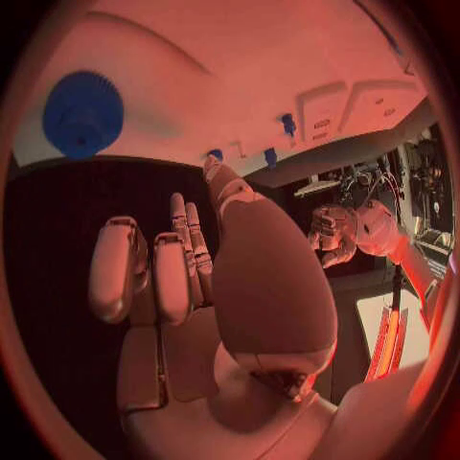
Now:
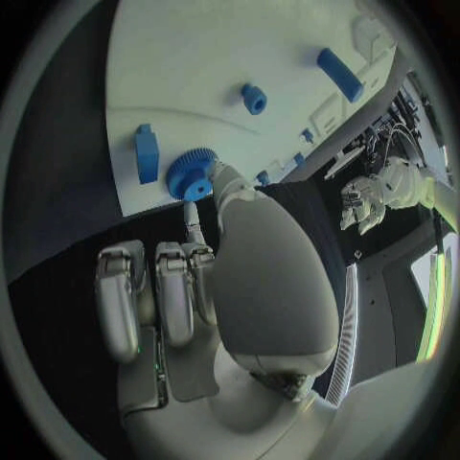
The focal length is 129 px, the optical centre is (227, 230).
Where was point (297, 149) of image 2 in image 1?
[271, 140]
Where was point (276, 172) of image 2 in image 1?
[236, 160]
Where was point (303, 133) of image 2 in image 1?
[284, 119]
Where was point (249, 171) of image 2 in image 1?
[195, 140]
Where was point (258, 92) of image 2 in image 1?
out of view
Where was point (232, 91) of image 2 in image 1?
out of view
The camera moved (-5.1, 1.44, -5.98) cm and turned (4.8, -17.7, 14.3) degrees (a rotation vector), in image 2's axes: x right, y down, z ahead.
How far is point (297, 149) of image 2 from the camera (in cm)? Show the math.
Match in image 1: (271, 140)
Lens distortion: too large to triangulate
Estimated depth ~ 22.4 cm
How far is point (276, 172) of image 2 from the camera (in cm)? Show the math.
Match in image 1: (236, 160)
Lens distortion: too large to triangulate
Estimated depth ~ 29.4 cm
